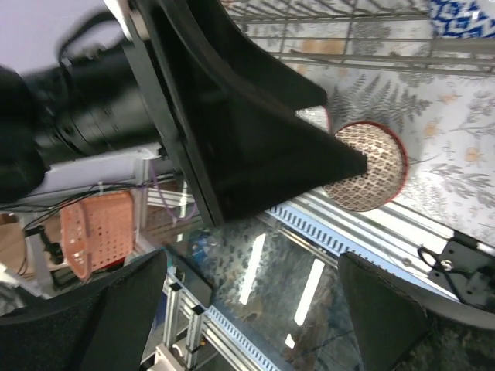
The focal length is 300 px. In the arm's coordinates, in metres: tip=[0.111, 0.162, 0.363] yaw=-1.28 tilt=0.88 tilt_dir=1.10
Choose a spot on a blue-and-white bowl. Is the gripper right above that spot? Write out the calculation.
Blue-and-white bowl: at (461, 19)
Spot straight below the gripper: (427, 140)
Error right in the picture ≈ 0.031 m
Error up in the picture ≈ 0.127 m
Picture right, in the arm's axes = (cos(yaw), sin(yaw)) = (cos(-1.28), sin(-1.28)) = (0.287, -0.958)
Picture up, in the arm's axes = (-sin(yaw), cos(yaw)) = (0.958, 0.287)
Move = error right * picture right + error up * picture up = 0.031 * (0.287, -0.958) + 0.127 * (0.958, 0.287) = (0.131, 0.007) m
Goal = tip + move = (0.111, 0.162) + (0.131, 0.007) = (0.242, 0.169) m
Distance to move = sqrt(0.131^2 + 0.007^2) = 0.131 m
Lined up (within 0.02 m)? 0.131 >= 0.02, so no
